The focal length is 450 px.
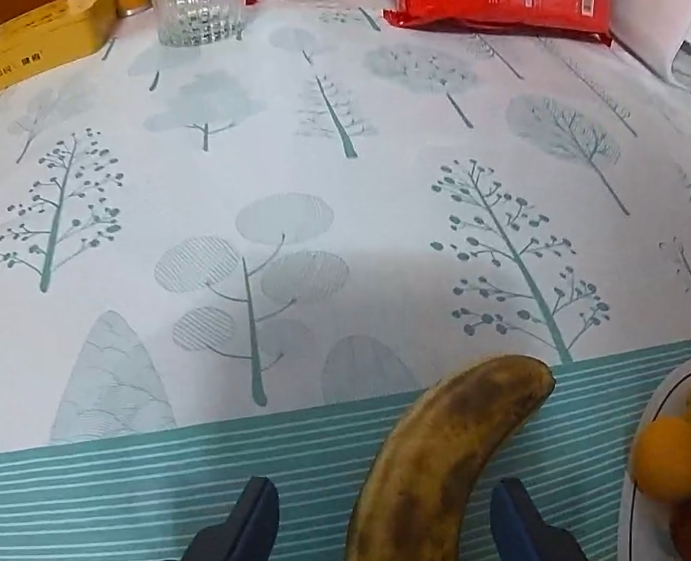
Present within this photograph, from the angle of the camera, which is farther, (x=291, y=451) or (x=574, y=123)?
(x=574, y=123)

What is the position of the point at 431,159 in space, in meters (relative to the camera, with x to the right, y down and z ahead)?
(0.047, -0.069, 0.242)

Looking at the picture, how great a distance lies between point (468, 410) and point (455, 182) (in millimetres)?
142

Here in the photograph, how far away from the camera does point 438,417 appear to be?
0.126m

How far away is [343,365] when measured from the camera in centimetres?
16.6

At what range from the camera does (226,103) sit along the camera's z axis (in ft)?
0.871

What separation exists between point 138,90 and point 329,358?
9.88 inches

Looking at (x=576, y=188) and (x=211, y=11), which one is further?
(x=211, y=11)

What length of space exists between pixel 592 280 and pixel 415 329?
10.3 centimetres

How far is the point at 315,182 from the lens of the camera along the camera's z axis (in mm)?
223

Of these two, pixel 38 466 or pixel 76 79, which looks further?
pixel 76 79

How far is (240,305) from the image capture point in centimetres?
17.8

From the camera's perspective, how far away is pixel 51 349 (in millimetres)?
161

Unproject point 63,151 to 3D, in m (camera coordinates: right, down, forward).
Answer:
(-0.180, -0.093, 0.239)

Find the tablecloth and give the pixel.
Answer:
(308, 173)

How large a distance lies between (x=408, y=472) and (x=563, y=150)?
247mm

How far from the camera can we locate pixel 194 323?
0.172 m

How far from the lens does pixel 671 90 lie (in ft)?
1.351
